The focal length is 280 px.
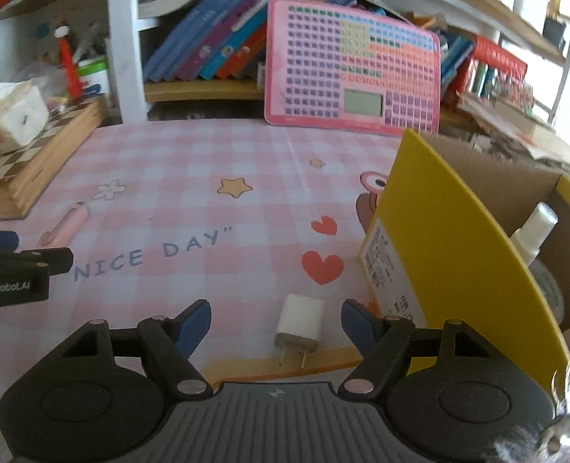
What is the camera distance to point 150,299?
18.3 centimetres

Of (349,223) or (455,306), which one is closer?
(455,306)

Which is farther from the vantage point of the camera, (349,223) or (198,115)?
(198,115)

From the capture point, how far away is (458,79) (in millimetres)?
470

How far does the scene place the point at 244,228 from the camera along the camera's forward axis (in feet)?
0.804

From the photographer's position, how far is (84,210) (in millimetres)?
227

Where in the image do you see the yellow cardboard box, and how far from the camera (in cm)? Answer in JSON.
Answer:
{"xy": [437, 227], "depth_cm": 13.4}

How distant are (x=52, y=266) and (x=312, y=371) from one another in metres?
0.179

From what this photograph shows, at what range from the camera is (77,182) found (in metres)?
0.272

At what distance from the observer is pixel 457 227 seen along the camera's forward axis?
117 mm

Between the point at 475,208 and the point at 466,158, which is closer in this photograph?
the point at 475,208

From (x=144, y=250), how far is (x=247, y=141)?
212 mm

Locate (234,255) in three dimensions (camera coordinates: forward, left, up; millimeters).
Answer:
(223, 40, -19)

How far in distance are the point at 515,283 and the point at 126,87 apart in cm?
49.5

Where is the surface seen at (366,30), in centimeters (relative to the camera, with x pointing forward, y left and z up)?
(36.7, -13.6, 32.9)

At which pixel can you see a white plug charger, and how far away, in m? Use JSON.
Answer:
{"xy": [298, 325], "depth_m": 0.159}

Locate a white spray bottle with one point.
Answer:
[532, 234]

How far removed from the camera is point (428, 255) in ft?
0.460

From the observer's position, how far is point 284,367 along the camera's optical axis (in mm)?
162

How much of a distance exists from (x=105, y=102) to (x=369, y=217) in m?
0.476
